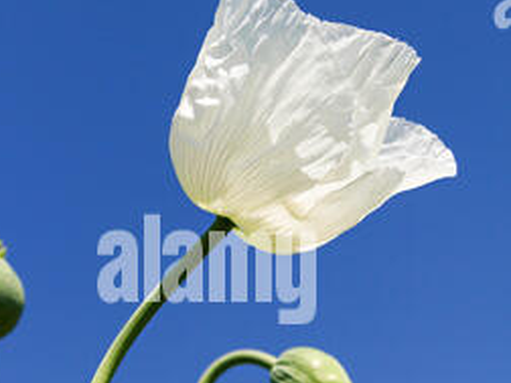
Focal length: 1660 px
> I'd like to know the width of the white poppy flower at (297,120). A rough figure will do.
roughly 90 mm
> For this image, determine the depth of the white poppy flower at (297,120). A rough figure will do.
roughly 593 mm
